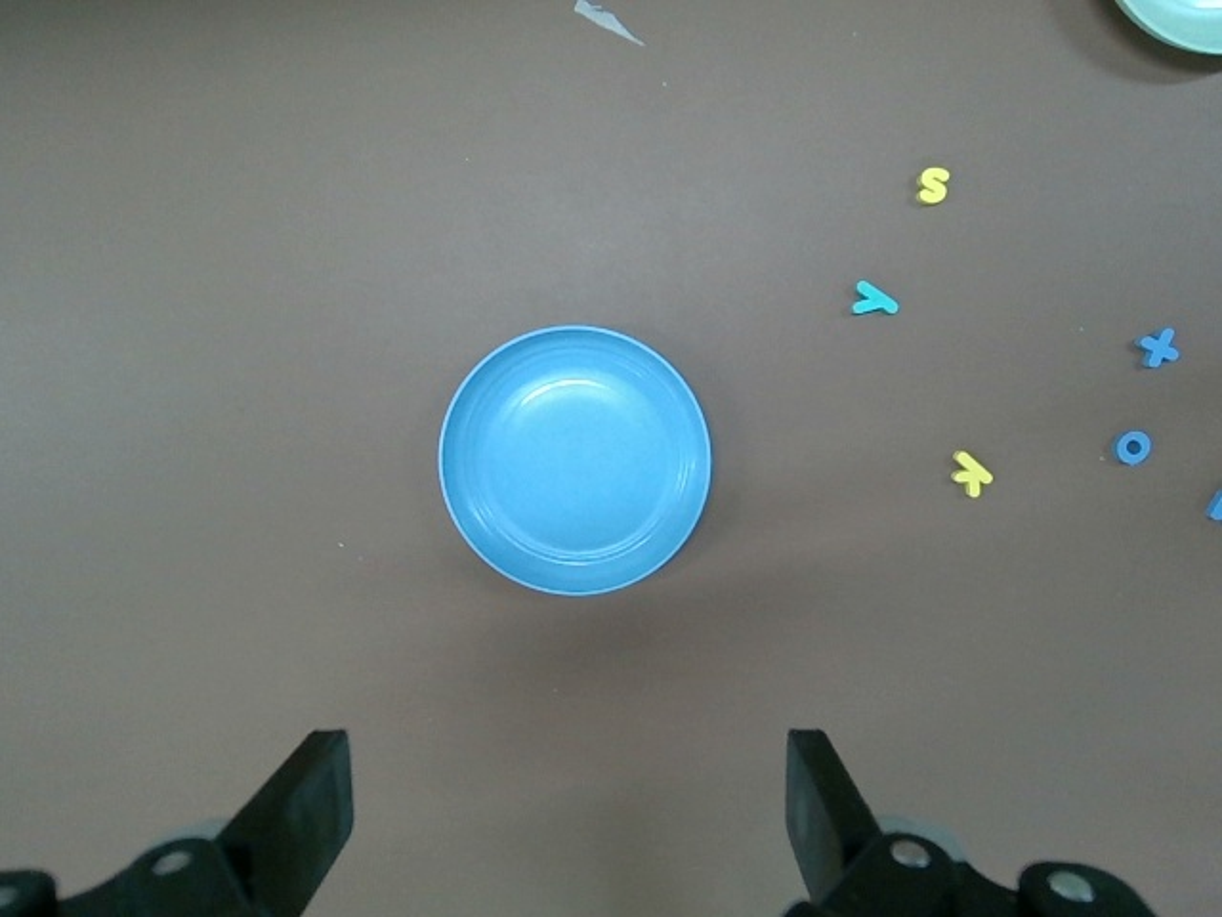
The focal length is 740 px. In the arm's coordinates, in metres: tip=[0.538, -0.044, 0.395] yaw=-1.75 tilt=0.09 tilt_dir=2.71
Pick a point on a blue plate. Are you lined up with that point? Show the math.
Blue plate: at (575, 457)
Going straight down, the gripper lands at: (615, 458)
Offset right in the picture ≈ -0.029 m
Offset up in the picture ≈ 0.001 m
Picture right, in the arm's axes = (cos(yaw), sin(yaw)) = (cos(-1.75), sin(-1.75)) = (-0.178, -0.984)
Picture up, in the arm's axes = (-sin(yaw), cos(yaw)) = (0.984, -0.178)
Move = offset right * picture right + offset up * picture up = -0.029 * (-0.178, -0.984) + 0.001 * (0.984, -0.178) = (0.006, 0.028) m
New position = tip + move = (0.538, -0.044) + (0.006, 0.028) = (0.544, -0.016) m
Length of the move = sqrt(0.006^2 + 0.028^2) = 0.029 m
Lined up (within 0.02 m)? 0.029 >= 0.02, so no
